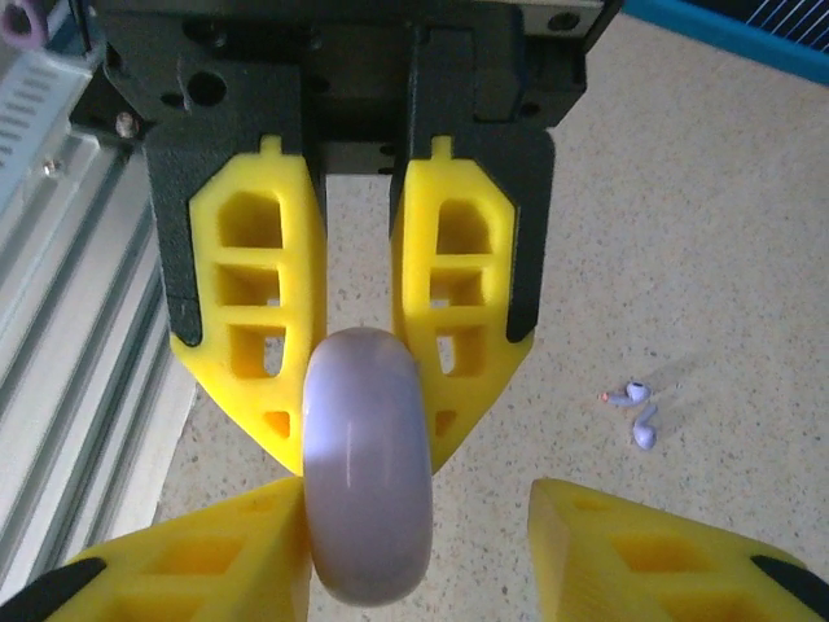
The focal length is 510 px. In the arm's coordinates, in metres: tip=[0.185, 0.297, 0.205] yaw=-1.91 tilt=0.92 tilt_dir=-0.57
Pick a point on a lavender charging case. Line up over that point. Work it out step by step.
Lavender charging case: pixel (365, 468)
Spot straight below the gripper: (423, 504)
Gap right in the image ≈ -0.014 m
Gap up in the image ≈ 0.004 m
Image right, in the arm's axes = (cos(yaw), sin(yaw)) = (cos(-1.91), sin(-1.91)) = (-0.333, -0.943)
Image up, in the arm's axes = (-sin(yaw), cos(yaw)) = (0.943, -0.333)
Move = gap right × image right + gap up × image up = -0.014 × (-0.333, -0.943) + 0.004 × (0.943, -0.333) = (0.008, 0.012) m
Target = tip + move = (0.185, 0.297) + (0.008, 0.012) = (0.193, 0.309) m
Distance to move = √(0.008² + 0.012²) = 0.014 m
Already lined up (within 0.02 m)? 0.014 < 0.02, so yes
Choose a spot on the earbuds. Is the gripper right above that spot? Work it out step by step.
Earbuds: pixel (644, 438)
Spot straight below the gripper: (423, 504)
Gap right in the image ≈ 0.203 m
Gap up in the image ≈ 0.056 m
Image right, in the arm's axes = (cos(yaw), sin(yaw)) = (cos(-1.91), sin(-1.91)) = (-0.333, -0.943)
Image up, in the arm's axes = (-sin(yaw), cos(yaw)) = (0.943, -0.333)
Move = gap right × image right + gap up × image up = 0.203 × (-0.333, -0.943) + 0.056 × (0.943, -0.333) = (-0.015, -0.210) m
Target = tip + move = (0.185, 0.297) + (-0.015, -0.210) = (0.170, 0.087) m
Distance to move = √((-0.015)² + (-0.210)²) = 0.211 m
Lined up (within 0.02 m)? 0.211 ≥ 0.02, so no
